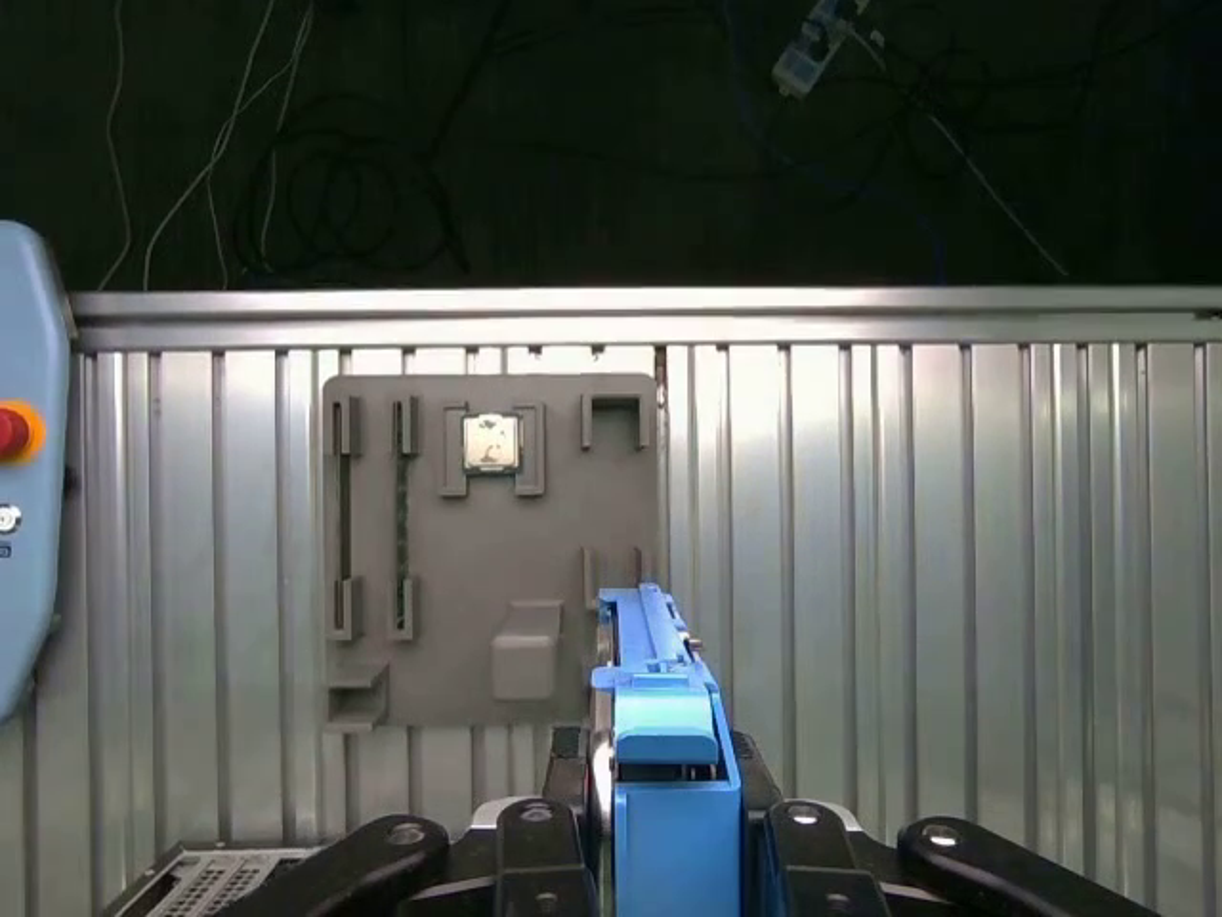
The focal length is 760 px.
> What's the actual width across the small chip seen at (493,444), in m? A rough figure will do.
0.03 meters
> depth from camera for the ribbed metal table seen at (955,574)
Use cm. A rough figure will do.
49 centimeters
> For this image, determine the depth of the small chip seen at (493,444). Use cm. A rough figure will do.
46 centimeters
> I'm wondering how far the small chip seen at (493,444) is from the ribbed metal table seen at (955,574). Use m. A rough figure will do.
0.31 meters
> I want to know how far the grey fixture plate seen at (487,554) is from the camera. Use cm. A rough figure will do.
47 centimeters
